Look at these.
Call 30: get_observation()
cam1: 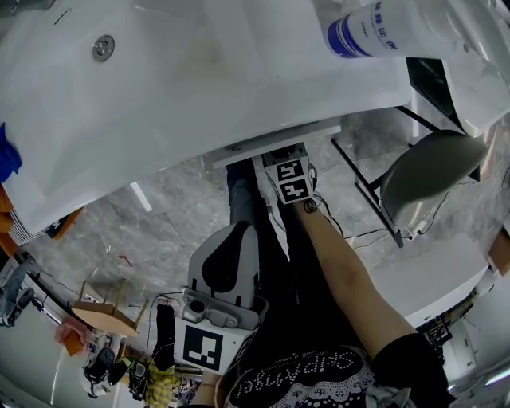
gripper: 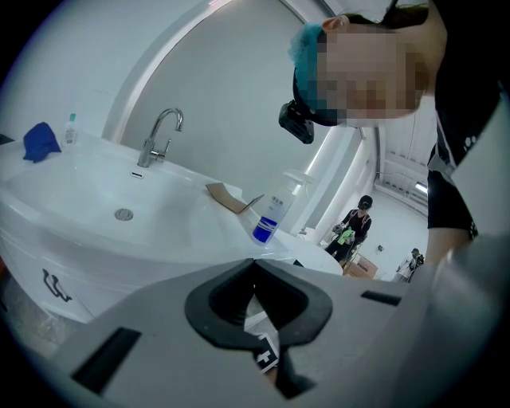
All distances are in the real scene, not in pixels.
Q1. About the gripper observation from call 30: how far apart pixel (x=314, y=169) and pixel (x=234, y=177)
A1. Approx. 95.9 cm

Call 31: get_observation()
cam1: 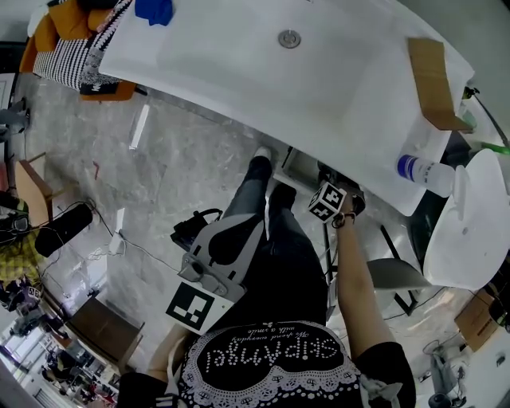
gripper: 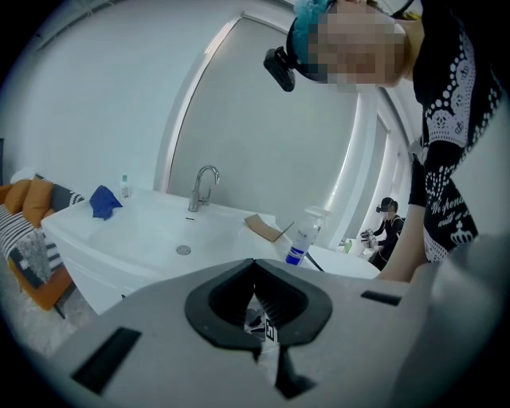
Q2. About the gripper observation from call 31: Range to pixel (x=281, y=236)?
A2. Approx. 62.8 cm

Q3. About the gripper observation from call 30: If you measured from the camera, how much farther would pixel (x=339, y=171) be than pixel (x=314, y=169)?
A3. Approx. 40.2 cm

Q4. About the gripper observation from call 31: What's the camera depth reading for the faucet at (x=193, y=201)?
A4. Approx. 59.4 cm

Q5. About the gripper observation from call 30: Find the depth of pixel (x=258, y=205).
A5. Approx. 117.7 cm

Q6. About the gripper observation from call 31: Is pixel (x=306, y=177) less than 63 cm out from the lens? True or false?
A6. False

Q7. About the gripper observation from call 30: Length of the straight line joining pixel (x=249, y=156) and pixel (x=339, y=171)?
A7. Approx. 164.1 cm

